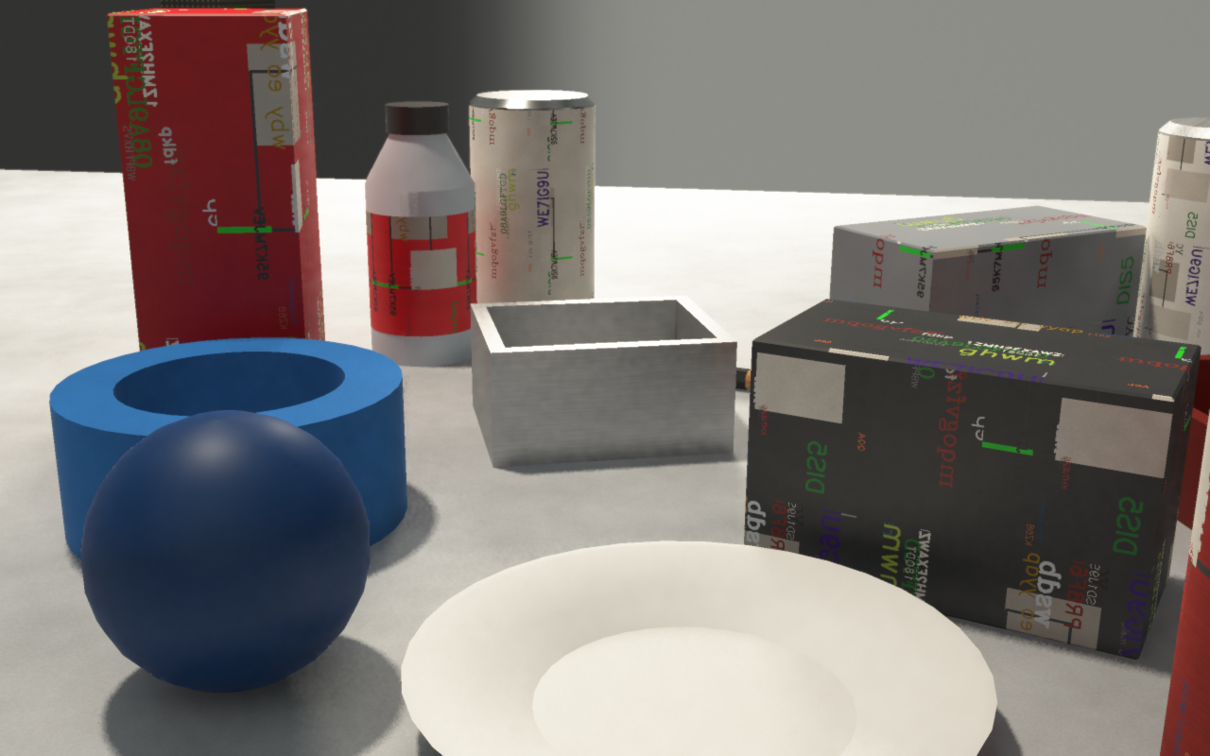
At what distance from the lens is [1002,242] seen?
54.9 centimetres

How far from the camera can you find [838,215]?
1065 millimetres

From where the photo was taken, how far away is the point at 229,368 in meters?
0.486

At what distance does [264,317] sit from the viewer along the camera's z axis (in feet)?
1.718

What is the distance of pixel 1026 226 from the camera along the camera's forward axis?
0.585m

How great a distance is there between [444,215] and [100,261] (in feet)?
1.179

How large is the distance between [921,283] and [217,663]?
13.03 inches

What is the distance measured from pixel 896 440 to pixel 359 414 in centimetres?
16.7

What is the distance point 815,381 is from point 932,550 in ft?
0.197

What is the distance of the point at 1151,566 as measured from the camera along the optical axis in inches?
14.13

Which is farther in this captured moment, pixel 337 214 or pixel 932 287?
pixel 337 214

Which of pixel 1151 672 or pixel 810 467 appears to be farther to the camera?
pixel 810 467

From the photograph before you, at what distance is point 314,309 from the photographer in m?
0.572

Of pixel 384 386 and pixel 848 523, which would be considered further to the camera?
pixel 384 386

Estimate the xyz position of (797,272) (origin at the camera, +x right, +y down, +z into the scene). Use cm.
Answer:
(12.4, -6.8, 85.5)

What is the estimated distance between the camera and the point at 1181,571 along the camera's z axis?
42.3cm

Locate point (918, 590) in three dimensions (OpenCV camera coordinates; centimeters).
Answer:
(9.3, 6.3, 39.3)
